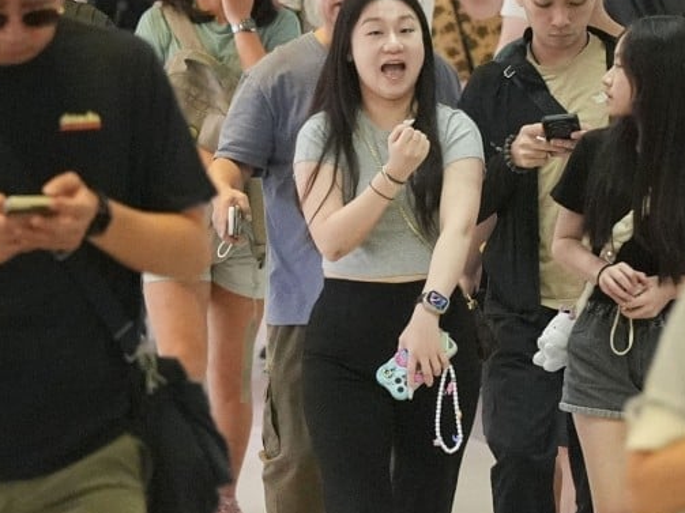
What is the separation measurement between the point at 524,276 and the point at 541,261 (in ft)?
0.19

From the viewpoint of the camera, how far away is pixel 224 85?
14.8 metres

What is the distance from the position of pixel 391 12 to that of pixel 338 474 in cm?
107

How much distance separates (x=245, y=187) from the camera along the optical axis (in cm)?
1464

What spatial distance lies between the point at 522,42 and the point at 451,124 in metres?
1.05

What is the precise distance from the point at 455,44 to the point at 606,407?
5.35 meters

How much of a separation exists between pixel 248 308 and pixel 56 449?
23.3 feet

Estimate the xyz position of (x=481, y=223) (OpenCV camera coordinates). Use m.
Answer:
(0.34, -0.08, 12.34)

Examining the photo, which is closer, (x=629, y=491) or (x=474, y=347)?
(x=629, y=491)

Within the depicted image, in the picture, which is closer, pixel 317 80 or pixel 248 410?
pixel 317 80

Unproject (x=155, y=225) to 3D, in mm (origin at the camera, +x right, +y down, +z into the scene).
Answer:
(-292, -49, 7834)

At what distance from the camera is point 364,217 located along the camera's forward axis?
11165 mm

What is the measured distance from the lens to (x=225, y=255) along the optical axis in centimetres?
1449

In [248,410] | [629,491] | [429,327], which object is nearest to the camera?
[629,491]

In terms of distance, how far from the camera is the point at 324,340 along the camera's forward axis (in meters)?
11.4

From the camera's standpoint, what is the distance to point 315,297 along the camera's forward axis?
13085mm

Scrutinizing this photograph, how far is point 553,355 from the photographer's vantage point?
1191 cm

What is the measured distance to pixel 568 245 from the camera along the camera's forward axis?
1144cm

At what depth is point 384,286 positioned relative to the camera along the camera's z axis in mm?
11488

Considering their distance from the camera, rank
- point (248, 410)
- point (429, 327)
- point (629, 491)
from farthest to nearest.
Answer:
point (248, 410) → point (429, 327) → point (629, 491)

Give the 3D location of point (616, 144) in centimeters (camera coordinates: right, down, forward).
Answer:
(62, -25, 1131)

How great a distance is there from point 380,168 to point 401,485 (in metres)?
0.74

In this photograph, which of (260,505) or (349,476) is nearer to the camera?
(349,476)
